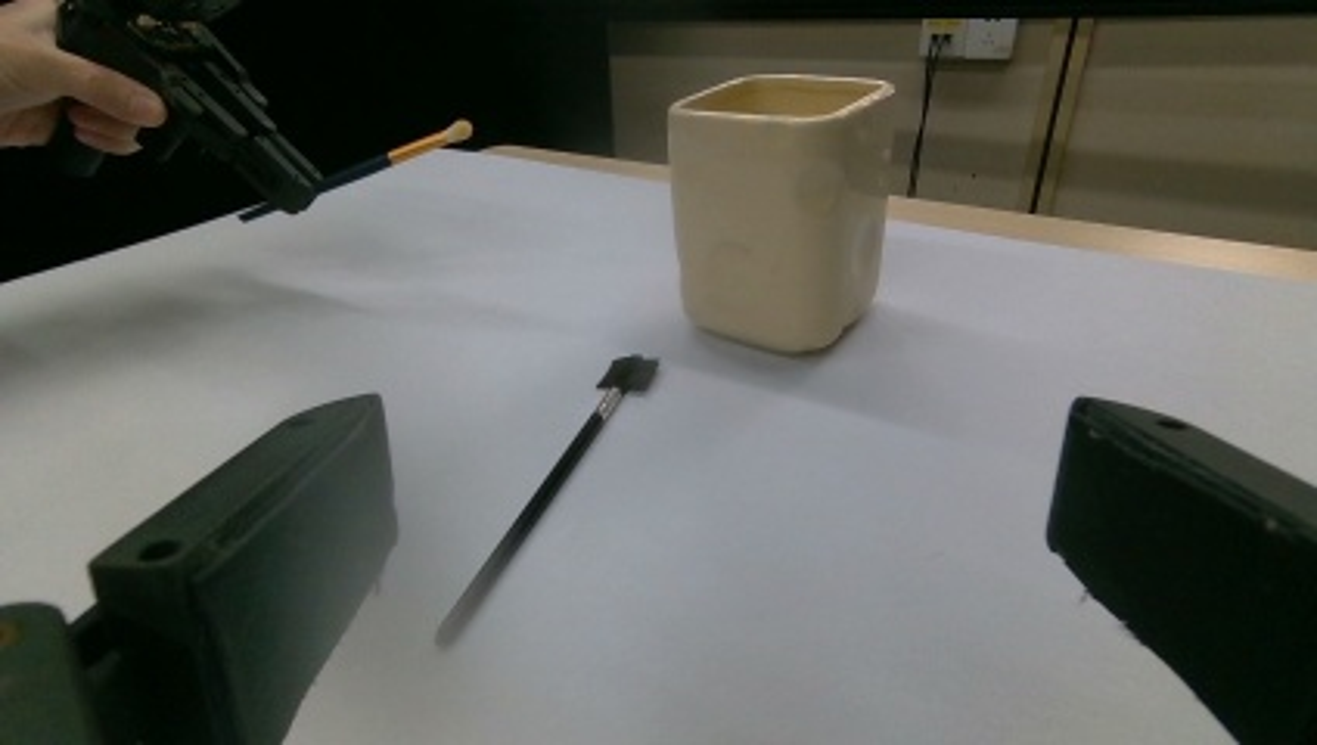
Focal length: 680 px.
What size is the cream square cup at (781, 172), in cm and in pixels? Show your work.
Physical size ≈ 13.7 cm
Endpoints: (781, 76), (781, 349)
Size in the image = 349 − 76 = 273 px
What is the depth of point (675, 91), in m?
1.704
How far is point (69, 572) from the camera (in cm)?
24.2
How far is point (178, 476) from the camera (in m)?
0.283
